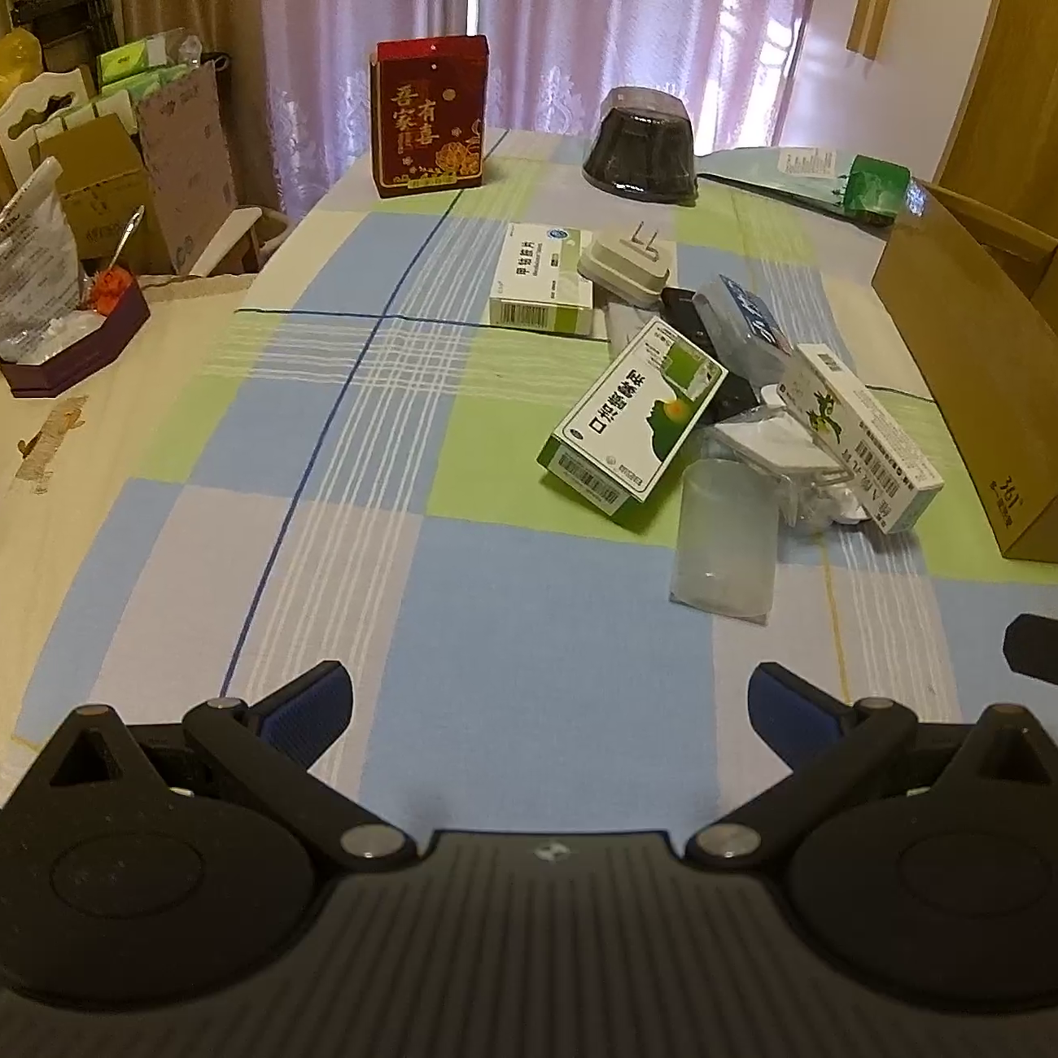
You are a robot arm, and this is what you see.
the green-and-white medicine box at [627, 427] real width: 5.5 centimeters.
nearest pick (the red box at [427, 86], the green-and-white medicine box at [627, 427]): The green-and-white medicine box.
